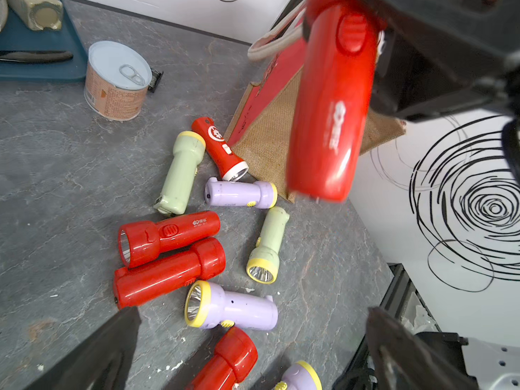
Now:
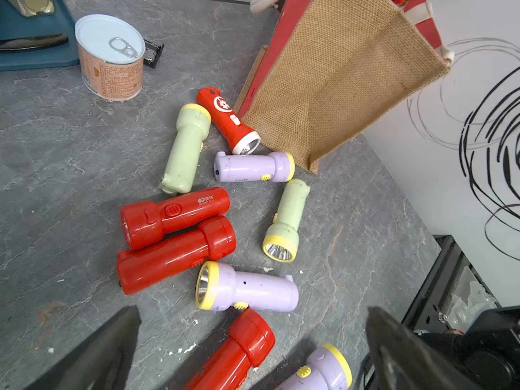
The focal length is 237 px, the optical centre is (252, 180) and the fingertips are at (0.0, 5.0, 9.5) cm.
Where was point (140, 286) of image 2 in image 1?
[135, 303]
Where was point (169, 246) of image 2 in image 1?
[163, 265]
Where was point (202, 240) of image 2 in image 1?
[195, 260]
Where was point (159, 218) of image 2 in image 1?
[157, 238]
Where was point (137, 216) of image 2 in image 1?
[138, 234]
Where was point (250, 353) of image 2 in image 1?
[236, 368]
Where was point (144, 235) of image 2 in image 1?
[142, 253]
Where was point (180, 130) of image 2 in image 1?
[177, 155]
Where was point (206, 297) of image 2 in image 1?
[198, 315]
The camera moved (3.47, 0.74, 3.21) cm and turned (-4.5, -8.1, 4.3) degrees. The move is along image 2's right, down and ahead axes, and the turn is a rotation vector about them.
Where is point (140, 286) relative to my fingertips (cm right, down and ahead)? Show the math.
In image 1: (135, 303)
Lens distortion: small
With the camera's turn undone = (135, 303) rotated by (4.5, 8.1, -4.3) degrees = (185, 281)
Parallax in x = 185 - 140 = 45 px
Pixels from centre = 185 - 252 = -67 px
Depth = (focal length * move right - pixels from centre * move ahead) / parallax = (237 * 3.47 - (-67) * 3.21) / 45 = (822.39 - (-215.07)) / 45 = 1037.46 / 45 = 23.1 cm
Right of the camera ~ -10.9 cm
Down from the camera ~ 9.6 cm
From the fingertips = (right, down, depth) - fingertips = (-10.9, 9.6, 23.1) - (0.0, 5.0, 9.5) = (-10.9, 4.6, 13.6) cm
Would closing now pinch that exact spot? no
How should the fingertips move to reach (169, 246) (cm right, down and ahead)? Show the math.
In image 1: (163, 265)
Lens distortion: small
With the camera's turn undone = (163, 265) rotated by (4.5, 8.1, -4.3) degrees = (207, 246)
Parallax in x = 207 - 169 = 38 px
Pixels from centre = 207 - 252 = -45 px
Depth = (focal length * move right - pixels from centre * move ahead) / parallax = (237 * 3.47 - (-45) * 3.21) / 38 = (822.39 - (-144.45)) / 38 = 966.84 / 38 = 25.4 cm
Right of the camera ~ -8.9 cm
Down from the camera ~ 6.6 cm
From the fingertips = (right, down, depth) - fingertips = (-8.9, 6.6, 25.4) - (0.0, 5.0, 9.5) = (-8.9, 1.6, 15.9) cm
Would closing now pinch that exact spot? no
